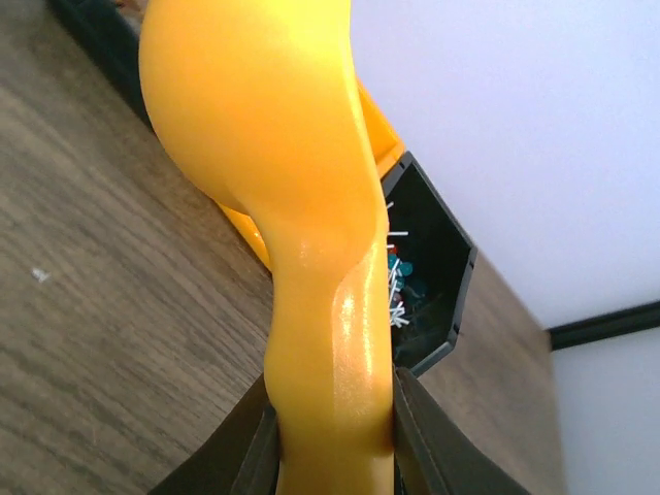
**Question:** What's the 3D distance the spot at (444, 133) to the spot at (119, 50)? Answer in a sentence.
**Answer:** It's about 439 mm.

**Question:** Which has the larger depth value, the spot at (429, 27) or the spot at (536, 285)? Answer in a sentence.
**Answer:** The spot at (536, 285) is the more distant one.

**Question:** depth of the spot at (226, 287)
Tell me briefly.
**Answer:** Depth: 268 mm.

